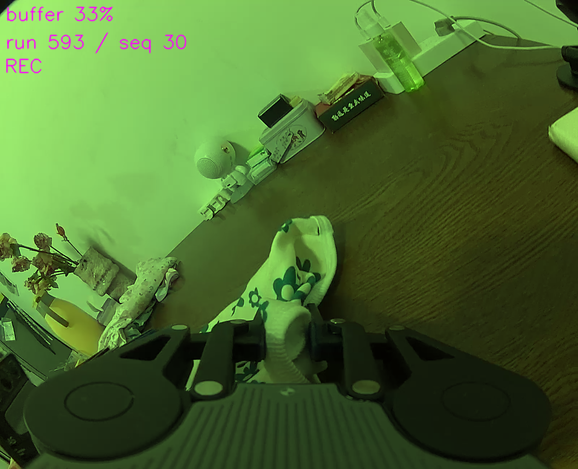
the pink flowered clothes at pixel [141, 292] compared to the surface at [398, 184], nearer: the surface at [398, 184]
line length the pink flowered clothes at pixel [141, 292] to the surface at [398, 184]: 19.6 inches
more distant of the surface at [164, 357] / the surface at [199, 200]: the surface at [199, 200]
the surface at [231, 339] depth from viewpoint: 3.3 inches
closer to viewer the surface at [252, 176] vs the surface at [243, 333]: the surface at [243, 333]
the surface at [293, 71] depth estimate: 16.2 inches
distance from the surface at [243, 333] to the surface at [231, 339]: 0.6 inches
